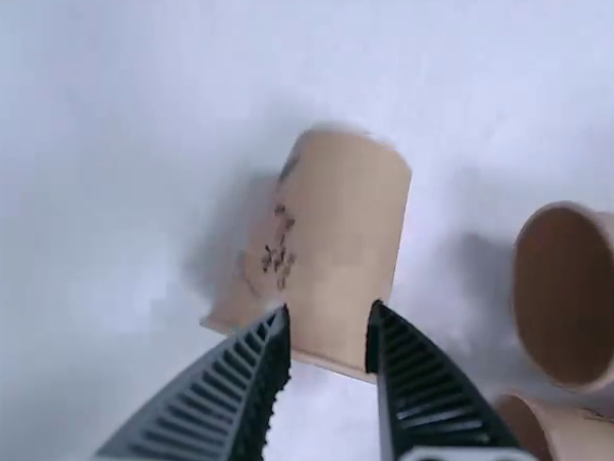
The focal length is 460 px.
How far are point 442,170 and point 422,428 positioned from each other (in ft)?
0.577

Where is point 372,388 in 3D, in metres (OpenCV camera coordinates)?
(0.032, 0.077, 0.226)

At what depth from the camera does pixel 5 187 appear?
249 millimetres

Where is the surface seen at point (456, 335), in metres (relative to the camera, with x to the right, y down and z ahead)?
(0.074, 0.052, 0.228)

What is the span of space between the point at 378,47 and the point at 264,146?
0.270ft

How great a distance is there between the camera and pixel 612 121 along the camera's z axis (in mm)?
242

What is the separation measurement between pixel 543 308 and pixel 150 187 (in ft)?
0.654

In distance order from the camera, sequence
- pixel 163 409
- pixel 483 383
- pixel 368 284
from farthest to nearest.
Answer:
pixel 483 383 > pixel 368 284 > pixel 163 409

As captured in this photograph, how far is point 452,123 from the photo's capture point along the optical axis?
245 millimetres

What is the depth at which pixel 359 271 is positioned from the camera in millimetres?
172

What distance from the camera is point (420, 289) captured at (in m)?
0.232

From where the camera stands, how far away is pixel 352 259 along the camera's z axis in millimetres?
171

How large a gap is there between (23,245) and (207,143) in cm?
10.9

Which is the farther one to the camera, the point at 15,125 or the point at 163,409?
the point at 15,125

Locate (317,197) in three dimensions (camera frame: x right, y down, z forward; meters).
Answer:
(0.004, -0.012, 0.175)

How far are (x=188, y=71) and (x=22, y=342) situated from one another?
165 millimetres

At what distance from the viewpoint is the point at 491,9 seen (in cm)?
25.3

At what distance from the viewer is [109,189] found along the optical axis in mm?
246

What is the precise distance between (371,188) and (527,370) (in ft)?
0.418

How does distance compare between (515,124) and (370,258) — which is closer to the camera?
(370,258)

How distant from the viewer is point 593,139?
0.789 ft

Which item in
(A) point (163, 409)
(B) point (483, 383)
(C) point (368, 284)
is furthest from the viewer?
(B) point (483, 383)
